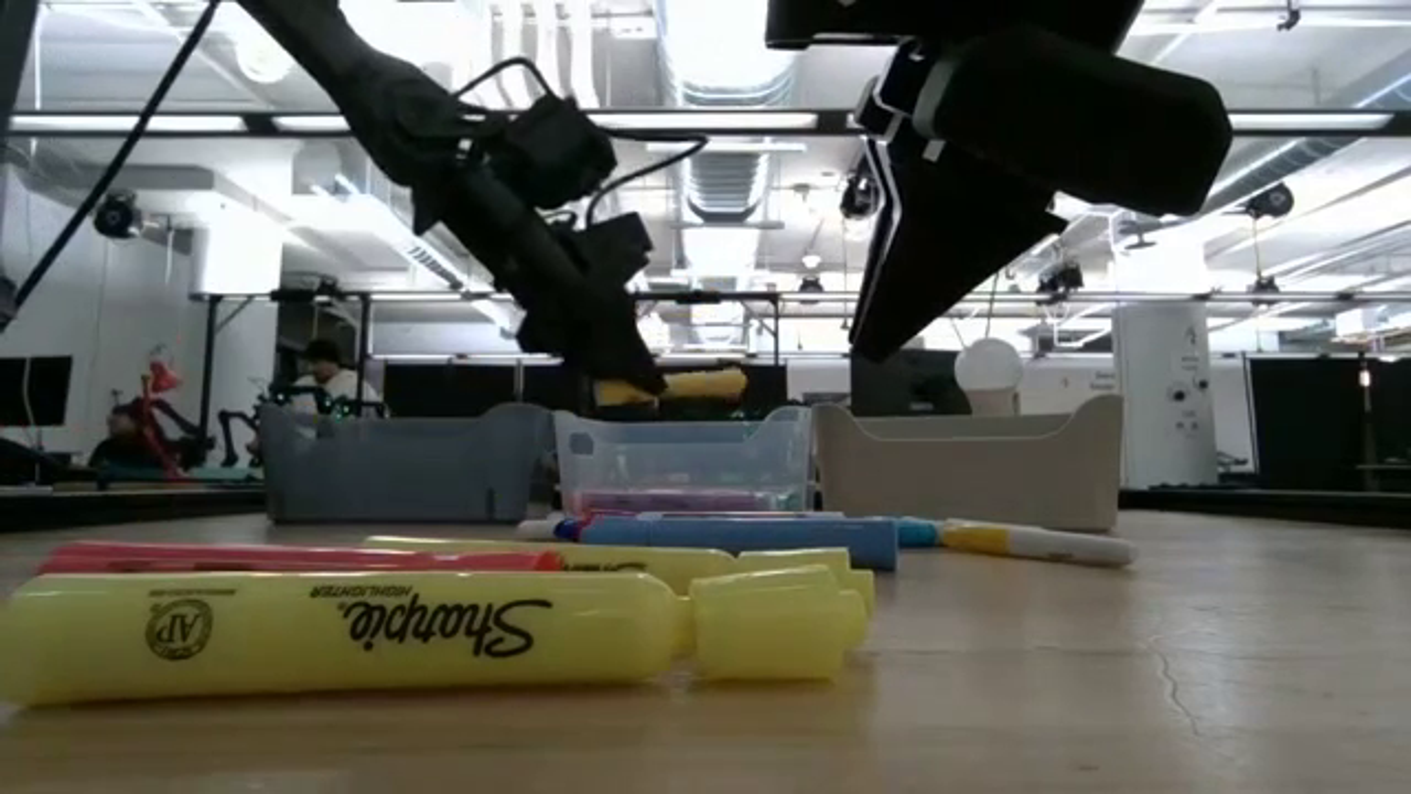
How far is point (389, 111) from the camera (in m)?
0.47
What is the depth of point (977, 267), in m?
0.23
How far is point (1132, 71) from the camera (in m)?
0.15
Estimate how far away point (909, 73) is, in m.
0.28
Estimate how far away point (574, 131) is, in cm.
53.3
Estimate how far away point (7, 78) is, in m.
0.42
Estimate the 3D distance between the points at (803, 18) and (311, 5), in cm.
41.6
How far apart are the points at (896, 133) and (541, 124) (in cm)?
35.0
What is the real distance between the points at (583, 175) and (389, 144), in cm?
13.7
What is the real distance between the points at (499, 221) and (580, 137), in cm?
9.3
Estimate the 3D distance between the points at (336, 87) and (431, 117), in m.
0.07
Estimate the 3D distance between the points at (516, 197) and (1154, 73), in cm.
43.6
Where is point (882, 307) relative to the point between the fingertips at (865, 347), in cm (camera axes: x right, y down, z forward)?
0.2, -1.2, -2.0
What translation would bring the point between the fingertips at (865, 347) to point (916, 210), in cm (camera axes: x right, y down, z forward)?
0.6, -4.0, -4.3
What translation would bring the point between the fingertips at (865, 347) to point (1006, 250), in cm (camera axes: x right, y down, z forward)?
3.6, -2.8, -4.1
